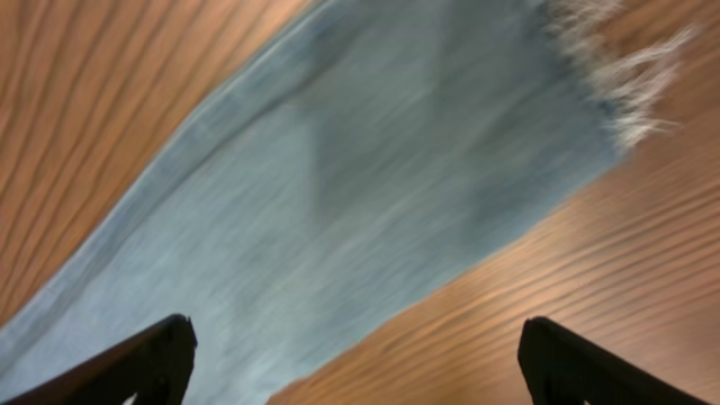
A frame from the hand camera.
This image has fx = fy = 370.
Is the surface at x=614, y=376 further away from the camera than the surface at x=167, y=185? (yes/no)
No.
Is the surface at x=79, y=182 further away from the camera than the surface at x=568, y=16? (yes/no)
Yes.
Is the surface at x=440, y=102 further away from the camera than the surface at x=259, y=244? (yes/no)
No.
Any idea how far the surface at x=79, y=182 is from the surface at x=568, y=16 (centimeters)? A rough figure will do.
27
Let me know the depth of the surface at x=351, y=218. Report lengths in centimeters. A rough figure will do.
21
